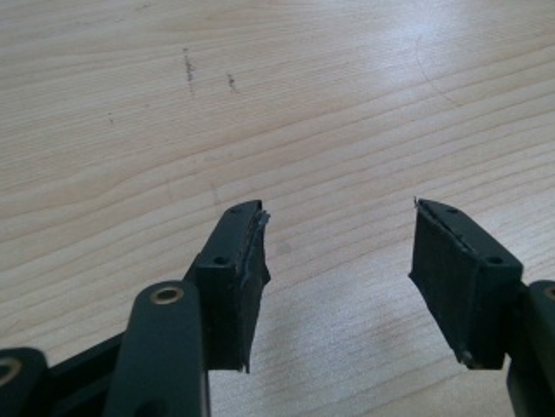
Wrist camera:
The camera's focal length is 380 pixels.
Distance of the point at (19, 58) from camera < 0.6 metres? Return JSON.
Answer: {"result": true}
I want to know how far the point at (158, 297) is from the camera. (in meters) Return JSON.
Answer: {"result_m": 0.070}
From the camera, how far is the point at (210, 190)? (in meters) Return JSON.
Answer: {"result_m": 0.165}
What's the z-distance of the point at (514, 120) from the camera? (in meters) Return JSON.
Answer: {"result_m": 0.167}
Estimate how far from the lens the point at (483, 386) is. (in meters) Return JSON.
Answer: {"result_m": 0.113}
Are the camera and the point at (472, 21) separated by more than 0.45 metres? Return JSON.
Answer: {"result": false}
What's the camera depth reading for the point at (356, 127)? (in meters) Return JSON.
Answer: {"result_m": 0.174}
